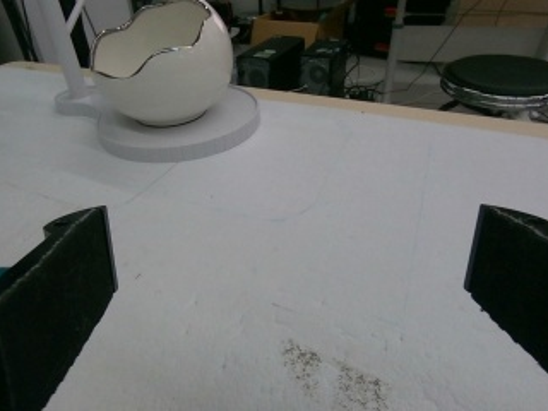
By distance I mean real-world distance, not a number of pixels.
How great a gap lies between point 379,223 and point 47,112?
398mm

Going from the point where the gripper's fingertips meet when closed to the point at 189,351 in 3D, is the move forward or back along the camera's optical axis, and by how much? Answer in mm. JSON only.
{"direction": "forward", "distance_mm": 66}

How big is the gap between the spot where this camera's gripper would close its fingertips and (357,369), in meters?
0.098

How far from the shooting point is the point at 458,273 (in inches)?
8.59

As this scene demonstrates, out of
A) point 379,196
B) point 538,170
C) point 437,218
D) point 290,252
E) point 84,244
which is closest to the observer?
point 84,244

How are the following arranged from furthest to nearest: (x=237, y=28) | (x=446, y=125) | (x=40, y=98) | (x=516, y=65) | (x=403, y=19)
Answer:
1. (x=237, y=28)
2. (x=403, y=19)
3. (x=516, y=65)
4. (x=40, y=98)
5. (x=446, y=125)

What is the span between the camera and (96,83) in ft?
1.046

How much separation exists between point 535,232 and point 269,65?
1.584 meters

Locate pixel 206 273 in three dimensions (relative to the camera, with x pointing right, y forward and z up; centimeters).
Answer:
(-4.0, 21.9, -4.0)

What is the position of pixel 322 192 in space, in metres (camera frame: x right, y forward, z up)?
(0.036, 0.283, 0.010)

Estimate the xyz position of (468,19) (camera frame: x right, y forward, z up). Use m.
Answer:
(0.816, 1.612, 0.783)

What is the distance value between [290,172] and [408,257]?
0.119 m

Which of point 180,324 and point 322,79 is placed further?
point 322,79

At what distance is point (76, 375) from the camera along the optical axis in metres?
0.169

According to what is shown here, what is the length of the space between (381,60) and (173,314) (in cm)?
275.3

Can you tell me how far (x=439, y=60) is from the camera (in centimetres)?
163.5

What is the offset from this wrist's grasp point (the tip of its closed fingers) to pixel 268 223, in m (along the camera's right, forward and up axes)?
(-0.006, 0.142, -0.006)

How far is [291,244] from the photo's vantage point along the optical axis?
9.41 inches

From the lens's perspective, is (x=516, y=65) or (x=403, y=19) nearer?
(x=516, y=65)

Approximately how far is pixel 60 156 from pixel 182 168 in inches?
4.93

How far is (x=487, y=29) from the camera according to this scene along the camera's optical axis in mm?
1520

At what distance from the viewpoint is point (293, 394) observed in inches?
6.42

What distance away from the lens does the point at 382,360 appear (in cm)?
17.6

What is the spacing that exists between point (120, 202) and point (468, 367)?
0.790 ft

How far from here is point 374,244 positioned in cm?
23.7

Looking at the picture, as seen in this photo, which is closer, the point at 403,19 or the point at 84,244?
the point at 84,244

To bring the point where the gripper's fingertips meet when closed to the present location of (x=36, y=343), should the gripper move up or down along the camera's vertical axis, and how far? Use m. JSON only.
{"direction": "down", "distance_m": 0.017}
